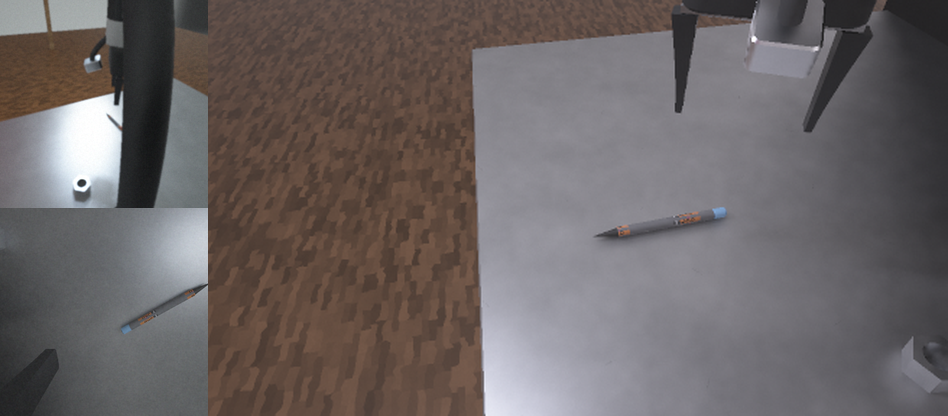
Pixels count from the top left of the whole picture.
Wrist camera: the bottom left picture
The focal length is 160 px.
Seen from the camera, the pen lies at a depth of two hundred thirty-nine millimetres.
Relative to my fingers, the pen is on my right.
